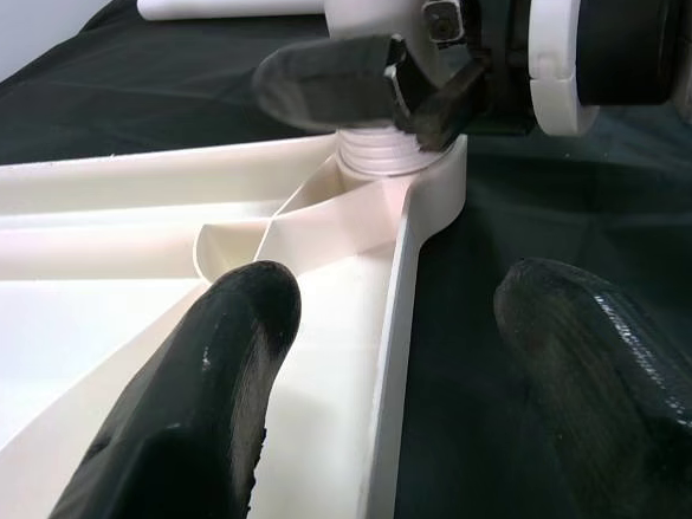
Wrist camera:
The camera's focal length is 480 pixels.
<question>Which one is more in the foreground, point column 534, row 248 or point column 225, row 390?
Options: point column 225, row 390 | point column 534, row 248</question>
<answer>point column 225, row 390</answer>
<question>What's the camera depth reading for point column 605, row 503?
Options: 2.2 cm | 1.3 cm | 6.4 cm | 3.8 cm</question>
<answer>6.4 cm</answer>
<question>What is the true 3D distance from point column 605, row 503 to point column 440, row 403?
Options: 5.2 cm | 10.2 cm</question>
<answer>10.2 cm</answer>
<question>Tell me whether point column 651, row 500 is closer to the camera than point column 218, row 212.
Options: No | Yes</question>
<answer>Yes</answer>
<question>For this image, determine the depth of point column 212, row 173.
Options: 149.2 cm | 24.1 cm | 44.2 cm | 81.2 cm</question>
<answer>24.1 cm</answer>
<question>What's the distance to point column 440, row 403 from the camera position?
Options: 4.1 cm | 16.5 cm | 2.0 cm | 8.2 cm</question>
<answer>16.5 cm</answer>
